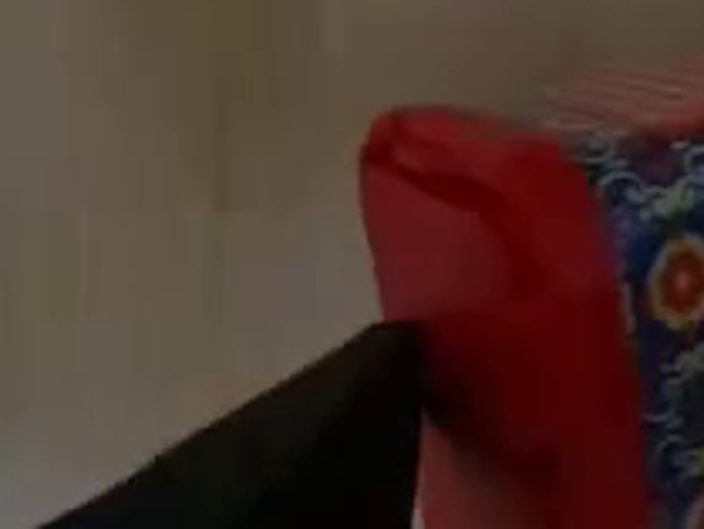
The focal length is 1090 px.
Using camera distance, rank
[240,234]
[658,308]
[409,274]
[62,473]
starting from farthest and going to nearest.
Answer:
[62,473], [240,234], [409,274], [658,308]

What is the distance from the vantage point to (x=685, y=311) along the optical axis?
0.088 meters

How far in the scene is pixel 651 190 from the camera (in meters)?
0.086

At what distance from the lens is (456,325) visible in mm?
101

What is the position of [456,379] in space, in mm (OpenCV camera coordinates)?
(10, 11, 104)

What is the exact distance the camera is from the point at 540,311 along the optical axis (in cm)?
8.8

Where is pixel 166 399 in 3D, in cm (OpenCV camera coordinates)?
(-3.1, 2.3, 20.7)

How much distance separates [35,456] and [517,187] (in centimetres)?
15.7

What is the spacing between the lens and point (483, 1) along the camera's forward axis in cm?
16.0

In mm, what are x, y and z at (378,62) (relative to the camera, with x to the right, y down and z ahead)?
(5, -31, 170)

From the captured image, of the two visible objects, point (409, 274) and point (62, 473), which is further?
point (62, 473)

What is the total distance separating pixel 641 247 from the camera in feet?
0.280

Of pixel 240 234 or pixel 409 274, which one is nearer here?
pixel 409 274

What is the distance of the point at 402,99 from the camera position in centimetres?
17.0

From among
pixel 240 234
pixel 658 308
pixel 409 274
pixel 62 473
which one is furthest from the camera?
pixel 62 473

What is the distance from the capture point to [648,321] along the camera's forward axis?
0.285ft

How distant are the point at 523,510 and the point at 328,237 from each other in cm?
9.1

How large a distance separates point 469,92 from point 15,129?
80 mm

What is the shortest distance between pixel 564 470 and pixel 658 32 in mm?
83

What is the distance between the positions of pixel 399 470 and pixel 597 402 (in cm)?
2.0

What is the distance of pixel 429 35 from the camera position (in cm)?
16.5

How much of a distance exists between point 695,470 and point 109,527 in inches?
1.86

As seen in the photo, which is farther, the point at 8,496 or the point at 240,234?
the point at 8,496
